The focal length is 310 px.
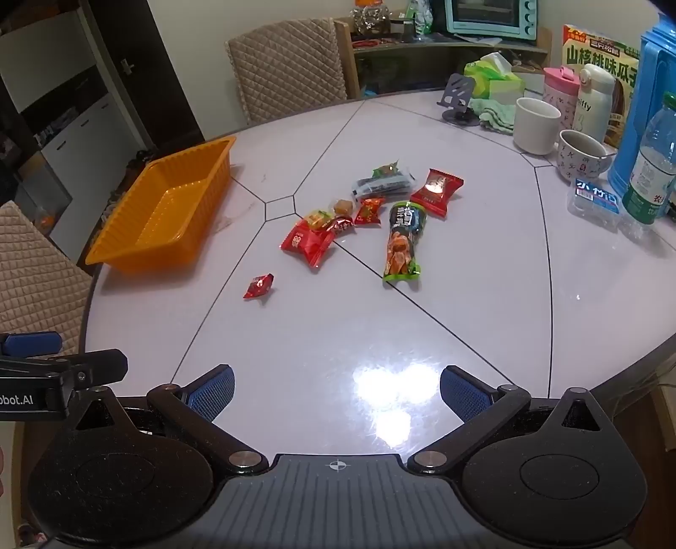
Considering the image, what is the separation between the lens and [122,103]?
2.13 m

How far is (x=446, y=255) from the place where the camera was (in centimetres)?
35.2

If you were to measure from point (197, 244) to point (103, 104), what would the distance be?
295.4cm

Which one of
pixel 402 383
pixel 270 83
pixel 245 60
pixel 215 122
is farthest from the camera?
pixel 215 122

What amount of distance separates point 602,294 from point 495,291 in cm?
14.9

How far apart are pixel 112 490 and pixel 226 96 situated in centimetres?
166.3

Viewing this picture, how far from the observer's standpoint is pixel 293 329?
1.087ft

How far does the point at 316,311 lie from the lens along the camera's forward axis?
34.0 cm

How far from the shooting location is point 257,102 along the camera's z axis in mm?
1105

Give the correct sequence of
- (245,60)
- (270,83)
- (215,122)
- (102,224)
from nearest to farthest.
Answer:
(245,60) → (270,83) → (215,122) → (102,224)

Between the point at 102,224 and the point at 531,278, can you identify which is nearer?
the point at 531,278

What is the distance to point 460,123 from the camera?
0.53 meters

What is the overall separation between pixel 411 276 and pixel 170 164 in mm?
520

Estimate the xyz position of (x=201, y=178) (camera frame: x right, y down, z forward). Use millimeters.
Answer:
(-268, -224, 552)

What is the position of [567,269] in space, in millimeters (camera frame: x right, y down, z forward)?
(278, -27, 308)

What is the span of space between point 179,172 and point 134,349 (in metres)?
0.37

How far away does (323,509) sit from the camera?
4.1 centimetres

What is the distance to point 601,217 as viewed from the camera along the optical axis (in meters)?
0.33

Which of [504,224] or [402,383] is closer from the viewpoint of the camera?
[402,383]

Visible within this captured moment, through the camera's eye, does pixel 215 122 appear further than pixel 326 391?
Yes

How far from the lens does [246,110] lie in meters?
1.12

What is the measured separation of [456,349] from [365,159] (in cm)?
35.1

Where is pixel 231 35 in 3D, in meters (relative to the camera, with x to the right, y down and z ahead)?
(-0.475, -1.150, 1.003)
